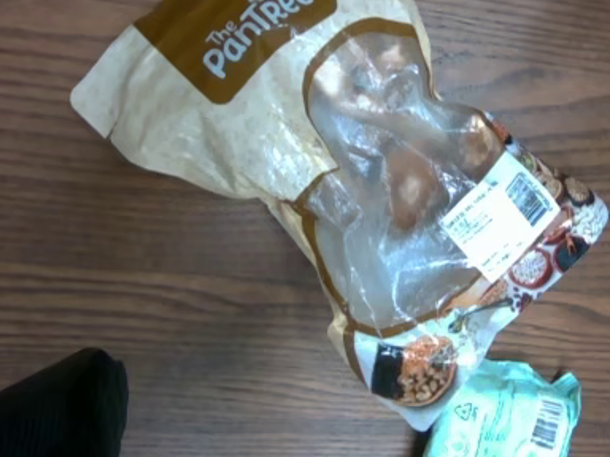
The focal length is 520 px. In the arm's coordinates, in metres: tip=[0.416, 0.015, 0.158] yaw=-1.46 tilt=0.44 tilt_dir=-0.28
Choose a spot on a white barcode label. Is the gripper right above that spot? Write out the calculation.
White barcode label: at (509, 210)
Going straight down, the gripper lands at: (311, 260)
Gap right in the picture ≈ 0.088 m
Gap up in the picture ≈ 0.022 m
Picture right, in the arm's axes = (cos(yaw), sin(yaw)) = (cos(-1.46), sin(-1.46)) = (0.111, -0.994)
Picture up, in the arm's axes = (-sin(yaw), cos(yaw)) = (0.994, 0.111)
Move = gap right × picture right + gap up × picture up = 0.088 × (0.111, -0.994) + 0.022 × (0.994, 0.111) = (0.032, -0.085) m
Goal = tip + move = (0.416, 0.015) + (0.032, -0.085) = (0.448, -0.070) m
Length of the move = √(0.032² + (-0.085)²) = 0.091 m
Lined up (within 0.02 m)? 0.091 ≥ 0.02, so no
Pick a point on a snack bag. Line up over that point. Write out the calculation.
Snack bag: at (258, 92)
Going straight down, the gripper lands at: (311, 260)
Gap right in the picture ≈ -0.023 m
Gap up in the picture ≈ 0.069 m
Picture right, in the arm's axes = (cos(yaw), sin(yaw)) = (cos(-1.46), sin(-1.46)) = (0.111, -0.994)
Picture up, in the arm's axes = (-sin(yaw), cos(yaw)) = (0.994, 0.111)
Move = gap right × picture right + gap up × picture up = -0.023 × (0.111, -0.994) + 0.069 × (0.994, 0.111) = (0.066, 0.031) m
Goal = tip + move = (0.416, 0.015) + (0.066, 0.031) = (0.482, 0.046) m
Length of the move = √(0.066² + 0.031²) = 0.073 m
Lined up before moving (within 0.02 m)? 0.073 ≥ 0.02, so no
